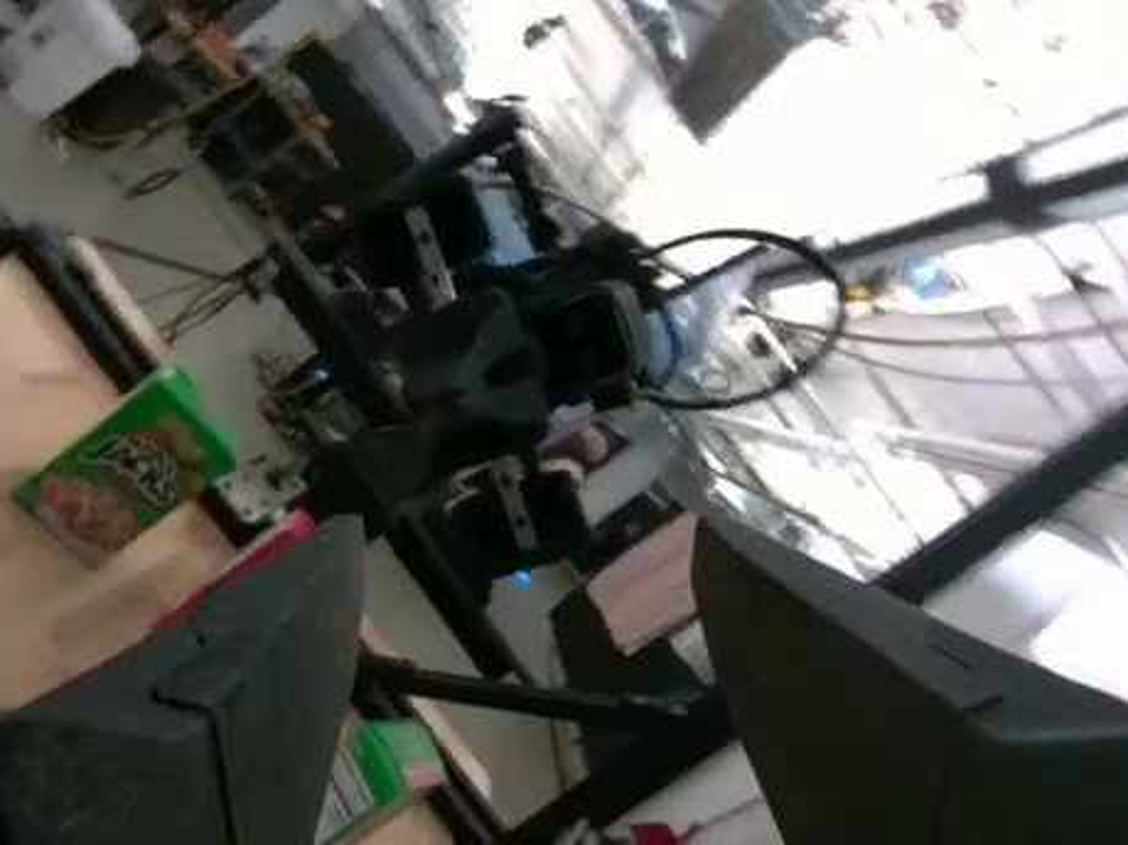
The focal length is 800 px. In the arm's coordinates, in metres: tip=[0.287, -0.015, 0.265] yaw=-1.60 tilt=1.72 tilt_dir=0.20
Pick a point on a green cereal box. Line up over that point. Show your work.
Green cereal box: pixel (138, 465)
Where the gripper would land: below the picture
Error right in the picture ≈ -0.084 m
Error up in the picture ≈ 0.382 m
Picture right, in the arm's axes = (cos(yaw), sin(yaw)) = (cos(-1.60), sin(-1.60)) = (-0.029, -1.000)
Picture up, in the arm's axes = (-sin(yaw), cos(yaw)) = (1.000, -0.029)
Move = error right × picture right + error up × picture up = -0.084 × (-0.029, -1.000) + 0.382 × (1.000, -0.029) = (0.384, 0.073) m
New position = tip + move = (0.287, -0.015) + (0.384, 0.073) = (0.671, 0.058) m
Length of the move = √(0.384² + 0.073²) = 0.391 m
Lined up before moving (within 0.02 m)? 0.391 ≥ 0.02, so no
